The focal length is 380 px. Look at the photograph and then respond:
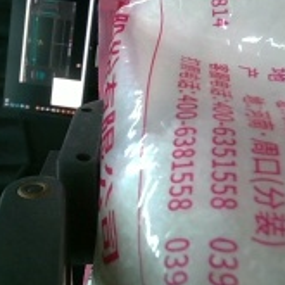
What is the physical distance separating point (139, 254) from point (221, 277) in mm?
16

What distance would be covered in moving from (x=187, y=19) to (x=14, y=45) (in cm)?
151.2

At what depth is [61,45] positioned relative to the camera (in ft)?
4.900

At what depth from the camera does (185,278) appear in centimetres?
6.6

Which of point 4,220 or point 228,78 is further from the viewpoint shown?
point 228,78

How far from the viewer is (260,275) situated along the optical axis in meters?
0.064

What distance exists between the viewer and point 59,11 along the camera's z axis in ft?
4.814

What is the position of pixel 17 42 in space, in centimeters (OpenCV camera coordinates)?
(-50.5, -40.8, 149.7)

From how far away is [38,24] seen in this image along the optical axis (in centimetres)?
147.9

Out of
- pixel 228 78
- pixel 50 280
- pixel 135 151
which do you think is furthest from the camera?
pixel 228 78

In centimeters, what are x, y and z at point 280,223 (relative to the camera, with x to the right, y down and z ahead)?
(2.5, 1.5, 6.9)

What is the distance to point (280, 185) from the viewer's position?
0.075 meters

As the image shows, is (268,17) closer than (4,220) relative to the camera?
No

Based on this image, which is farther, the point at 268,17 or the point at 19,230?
the point at 268,17

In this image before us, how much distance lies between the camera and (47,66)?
1514 millimetres

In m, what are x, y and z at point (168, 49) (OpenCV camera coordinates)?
(0.008, -0.031, 0.122)

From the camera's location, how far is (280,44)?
12.4 cm

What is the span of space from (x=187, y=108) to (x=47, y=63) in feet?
4.946

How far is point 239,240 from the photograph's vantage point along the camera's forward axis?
0.219ft

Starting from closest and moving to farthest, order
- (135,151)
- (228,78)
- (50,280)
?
(50,280), (135,151), (228,78)

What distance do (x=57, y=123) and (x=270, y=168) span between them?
1614mm

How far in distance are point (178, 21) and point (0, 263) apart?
103 millimetres

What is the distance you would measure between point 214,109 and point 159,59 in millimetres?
29
